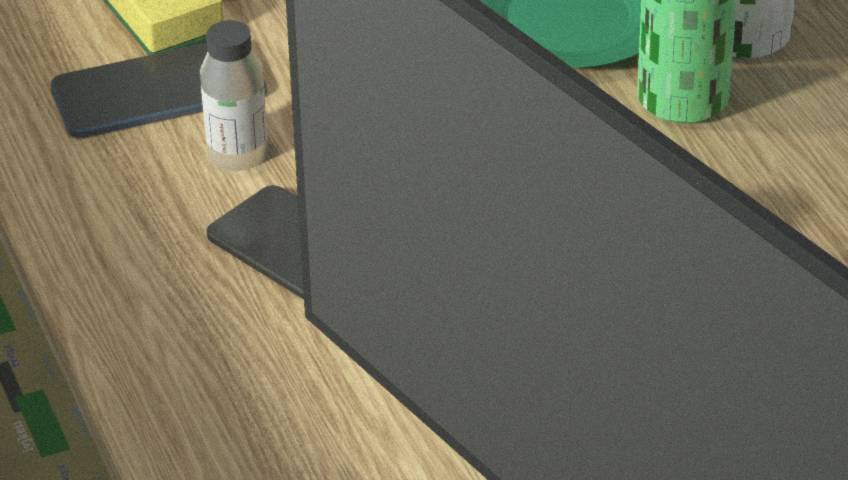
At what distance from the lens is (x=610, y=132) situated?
128.3 centimetres

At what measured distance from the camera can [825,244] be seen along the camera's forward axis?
1825mm

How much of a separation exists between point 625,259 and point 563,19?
71.5 cm

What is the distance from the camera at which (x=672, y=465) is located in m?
1.367

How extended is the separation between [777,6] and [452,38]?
636mm

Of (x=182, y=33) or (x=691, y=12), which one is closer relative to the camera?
(x=691, y=12)

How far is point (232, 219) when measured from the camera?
1.841 metres

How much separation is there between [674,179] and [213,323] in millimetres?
584

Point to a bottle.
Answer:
(233, 98)

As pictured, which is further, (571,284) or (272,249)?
(272,249)

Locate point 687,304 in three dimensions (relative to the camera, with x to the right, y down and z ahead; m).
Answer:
(0.125, 0.031, 1.292)

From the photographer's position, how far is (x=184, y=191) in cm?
187.7

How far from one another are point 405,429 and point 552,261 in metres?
0.347

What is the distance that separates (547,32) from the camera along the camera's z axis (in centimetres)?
200.2

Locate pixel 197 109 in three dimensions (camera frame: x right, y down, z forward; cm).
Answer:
(-16.2, -9.3, 194.0)

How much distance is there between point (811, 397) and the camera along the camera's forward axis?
4.070ft

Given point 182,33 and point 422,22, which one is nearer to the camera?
point 422,22

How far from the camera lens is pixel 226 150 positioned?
188.2 cm
